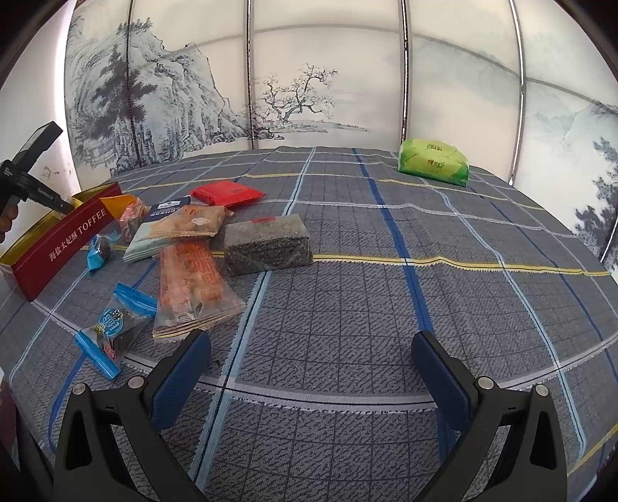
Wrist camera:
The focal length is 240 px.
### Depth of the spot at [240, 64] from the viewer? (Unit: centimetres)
Somewhere near 54.5 centimetres.

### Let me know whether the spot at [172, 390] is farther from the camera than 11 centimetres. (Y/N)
N

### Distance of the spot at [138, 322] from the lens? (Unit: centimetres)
11.2 centimetres or so.

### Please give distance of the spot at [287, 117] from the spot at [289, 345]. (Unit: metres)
Somewhere around 0.739 metres.

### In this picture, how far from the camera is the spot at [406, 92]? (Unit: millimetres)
Estimated at 547 millimetres.

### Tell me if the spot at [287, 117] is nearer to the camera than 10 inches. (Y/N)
N

